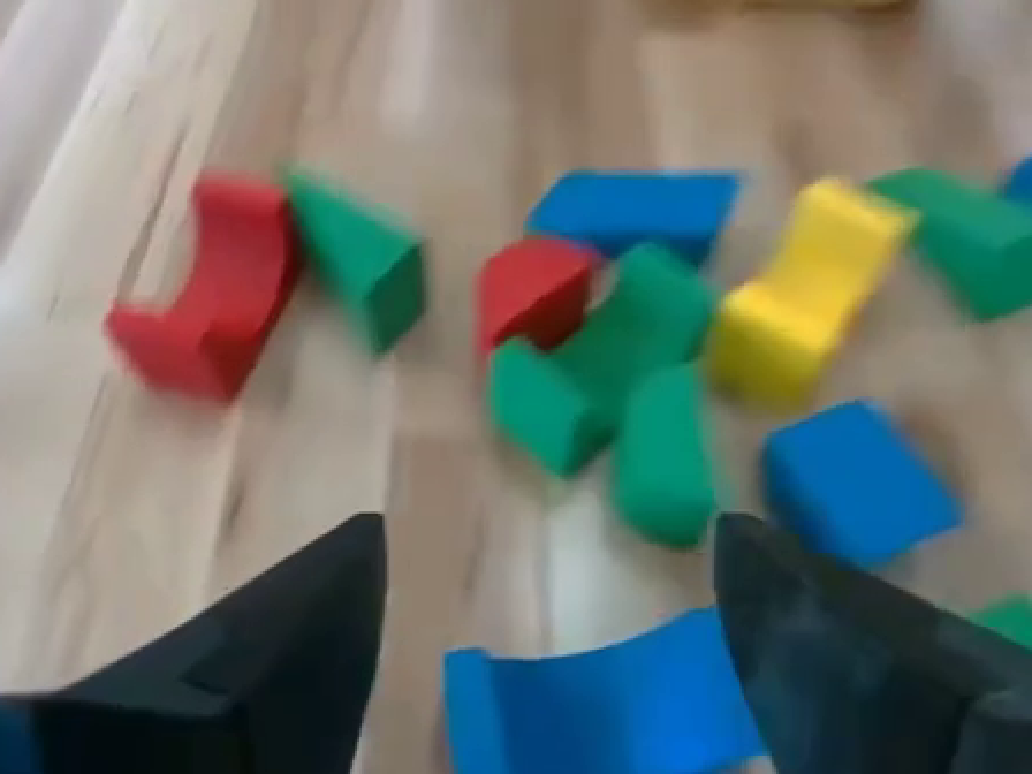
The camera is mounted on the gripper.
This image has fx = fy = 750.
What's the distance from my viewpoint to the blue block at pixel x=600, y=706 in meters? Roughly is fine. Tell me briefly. Estimated at 0.17 m.
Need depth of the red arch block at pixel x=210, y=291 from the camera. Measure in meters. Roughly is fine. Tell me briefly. Close to 0.22 m.
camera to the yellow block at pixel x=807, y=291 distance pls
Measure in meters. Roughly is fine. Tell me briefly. Somewhere near 0.22 m.
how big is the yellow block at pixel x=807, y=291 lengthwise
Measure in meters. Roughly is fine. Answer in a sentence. It's 0.07 m long.
